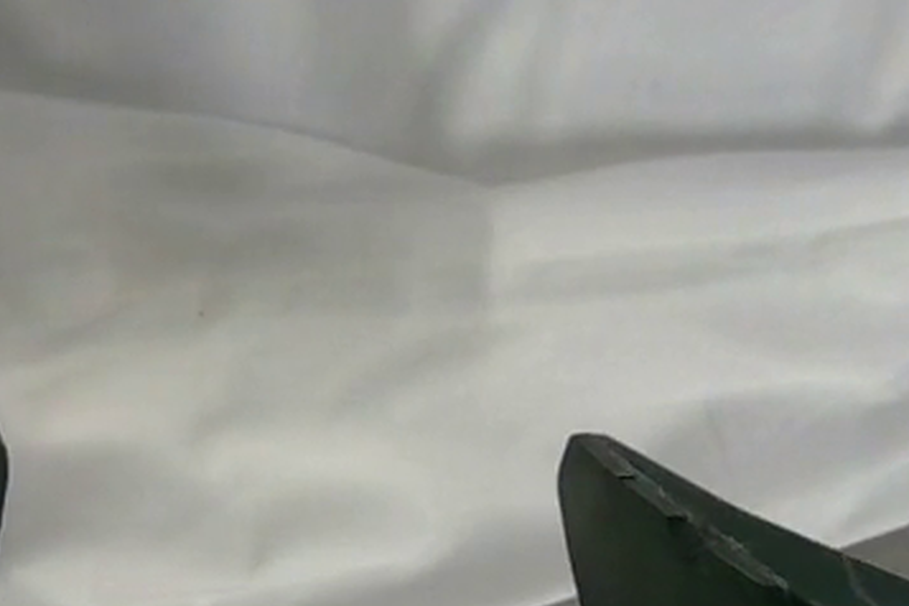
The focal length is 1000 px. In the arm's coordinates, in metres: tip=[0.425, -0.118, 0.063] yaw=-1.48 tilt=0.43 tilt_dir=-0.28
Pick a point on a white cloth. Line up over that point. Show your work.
White cloth: pixel (296, 113)
Where the gripper would land: (257, 326)
Error right in the picture: about 0.008 m
Error up in the picture: about 0.039 m
Picture right, in the arm's axes = (cos(yaw), sin(yaw)) = (cos(-1.48), sin(-1.48)) = (0.091, -0.996)
Picture up, in the arm's axes = (-sin(yaw), cos(yaw)) = (0.996, 0.091)
Move = error right * picture right + error up * picture up = 0.008 * (0.091, -0.996) + 0.039 * (0.996, 0.091) = (0.040, -0.004) m
Goal = tip + move = (0.425, -0.118) + (0.040, -0.004) = (0.465, -0.122) m
Length of the move = sqrt(0.040^2 + (-0.004)^2) = 0.040 m
Lined up before moving (within 0.02 m)? 0.040 >= 0.02, so no
